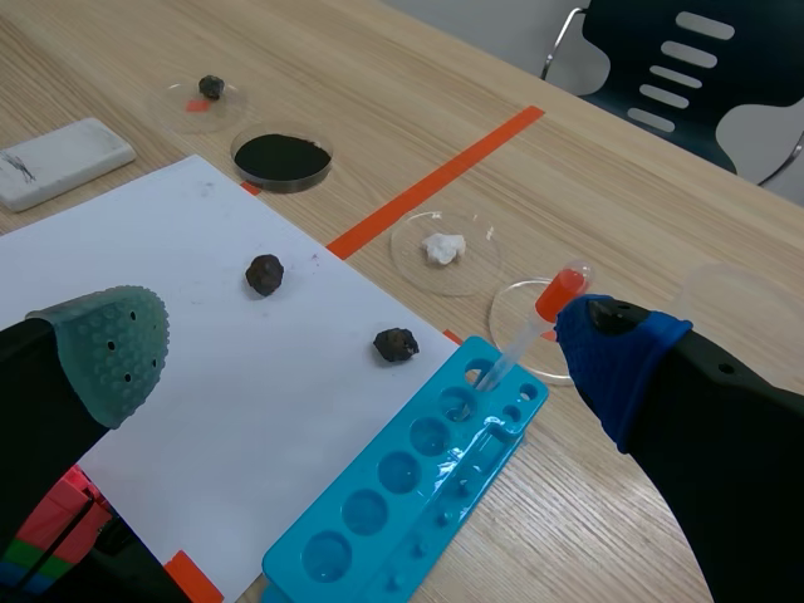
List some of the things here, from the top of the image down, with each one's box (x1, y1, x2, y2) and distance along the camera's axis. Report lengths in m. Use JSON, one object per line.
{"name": "black chair", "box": [541, 0, 804, 173], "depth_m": 1.025}
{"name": "dark rock", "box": [198, 75, 225, 100], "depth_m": 0.474}
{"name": "clear petri dish", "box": [148, 78, 247, 133], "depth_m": 0.474}
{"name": "white eraser block", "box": [0, 118, 136, 212], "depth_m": 0.376}
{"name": "black powder dish", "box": [231, 123, 333, 193], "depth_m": 0.439}
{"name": "white paper sheet", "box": [0, 157, 455, 600], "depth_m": 0.320}
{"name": "clear petri dish", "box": [391, 211, 501, 296], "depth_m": 0.396}
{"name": "dark rock", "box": [245, 255, 284, 296], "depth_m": 0.341}
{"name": "clear petri dish", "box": [668, 263, 804, 393], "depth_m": 0.398}
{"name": "clear petri dish", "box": [489, 278, 573, 386], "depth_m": 0.374}
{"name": "dark rock", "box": [373, 328, 420, 362], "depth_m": 0.318}
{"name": "blue test tube rack", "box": [263, 337, 548, 603], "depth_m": 0.198}

